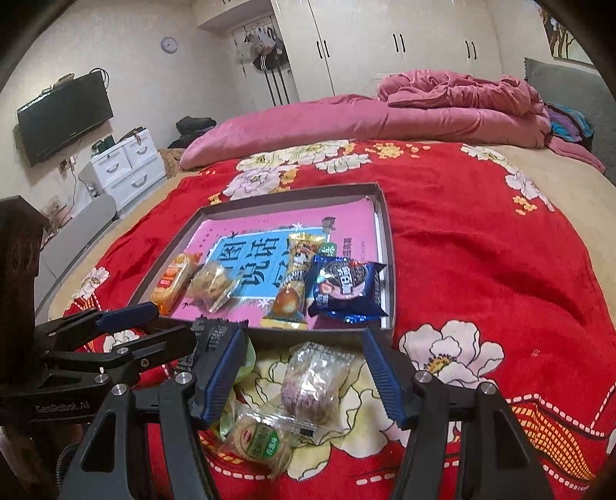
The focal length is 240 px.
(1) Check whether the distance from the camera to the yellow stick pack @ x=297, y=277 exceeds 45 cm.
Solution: No
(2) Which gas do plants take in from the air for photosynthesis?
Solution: Carbon dioxide.
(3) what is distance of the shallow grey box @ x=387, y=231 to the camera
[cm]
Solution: 23.6 cm
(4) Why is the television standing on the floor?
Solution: It isn't; it's mounted on the wall.
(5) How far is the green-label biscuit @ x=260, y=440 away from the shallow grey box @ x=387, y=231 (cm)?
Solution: 22.1 cm
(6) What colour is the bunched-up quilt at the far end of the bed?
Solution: Pink.
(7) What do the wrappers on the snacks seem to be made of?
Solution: They seem to be made of thin plastic film.
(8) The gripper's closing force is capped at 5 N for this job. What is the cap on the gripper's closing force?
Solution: 5 N
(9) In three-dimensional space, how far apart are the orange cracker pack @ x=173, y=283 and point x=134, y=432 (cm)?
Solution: 23.8 cm
